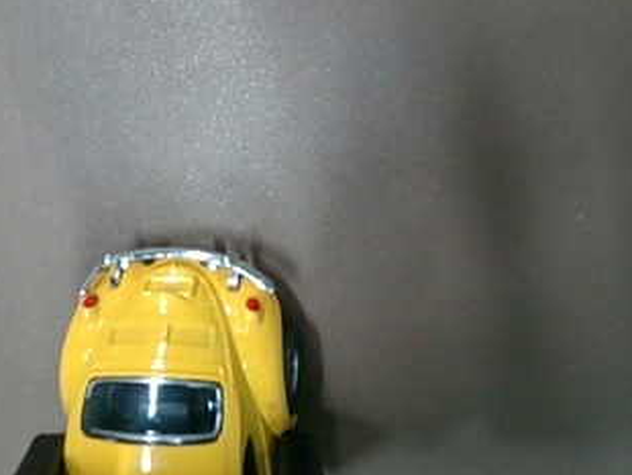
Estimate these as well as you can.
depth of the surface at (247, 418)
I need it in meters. 0.144 meters
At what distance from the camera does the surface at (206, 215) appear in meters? 0.151 meters
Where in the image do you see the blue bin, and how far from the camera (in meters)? I'd need a view that shows the blue bin, and this one doesn't.
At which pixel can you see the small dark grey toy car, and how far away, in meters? I can't spot any small dark grey toy car.
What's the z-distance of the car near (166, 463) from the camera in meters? 0.137 meters
